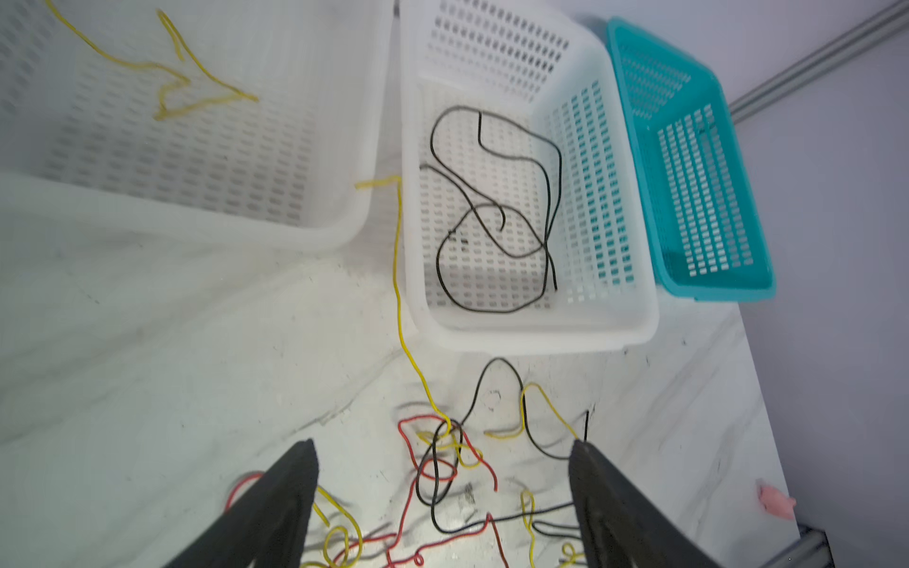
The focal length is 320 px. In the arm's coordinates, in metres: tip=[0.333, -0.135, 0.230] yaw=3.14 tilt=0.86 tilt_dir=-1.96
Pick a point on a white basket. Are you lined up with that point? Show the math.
White basket: pixel (500, 56)
Going straight down, the gripper lands at: (345, 415)
Error right in the picture ≈ 0.139 m
Error up in the picture ≈ 0.376 m
Picture right, in the arm's axes = (cos(yaw), sin(yaw)) = (cos(3.14), sin(3.14)) = (-1.000, 0.002)
Picture up, in the arm's axes = (-sin(yaw), cos(yaw)) = (-0.002, -1.000)
Move = error right × picture right + error up × picture up = 0.139 × (-1.000, 0.002) + 0.376 × (-0.002, -1.000) = (-0.140, -0.376) m
New position = tip + move = (0.333, -0.135) + (-0.140, -0.376) = (0.193, -0.511) m
Distance to move = √((-0.140)² + (-0.376)²) = 0.401 m
Lined up (within 0.02 m)? 0.401 ≥ 0.02, so no
